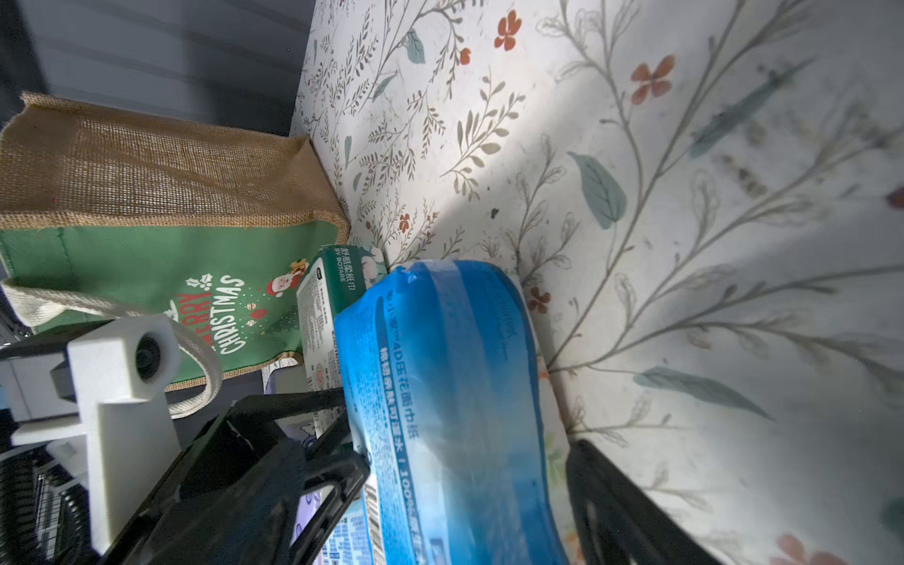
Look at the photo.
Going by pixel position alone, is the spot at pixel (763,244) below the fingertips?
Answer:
No.
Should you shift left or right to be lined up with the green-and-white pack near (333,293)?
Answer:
Going by the photo, left.
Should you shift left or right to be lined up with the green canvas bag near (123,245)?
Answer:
Going by the photo, left.
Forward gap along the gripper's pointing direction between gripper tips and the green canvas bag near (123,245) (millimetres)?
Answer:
Something like 163 millimetres.
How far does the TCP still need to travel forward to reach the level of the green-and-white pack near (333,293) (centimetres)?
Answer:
Looks like 13 centimetres.
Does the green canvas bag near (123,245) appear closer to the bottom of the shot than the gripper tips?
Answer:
No.
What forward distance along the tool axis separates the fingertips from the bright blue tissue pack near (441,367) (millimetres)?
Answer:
22 millimetres.
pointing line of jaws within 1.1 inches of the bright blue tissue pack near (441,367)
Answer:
Yes
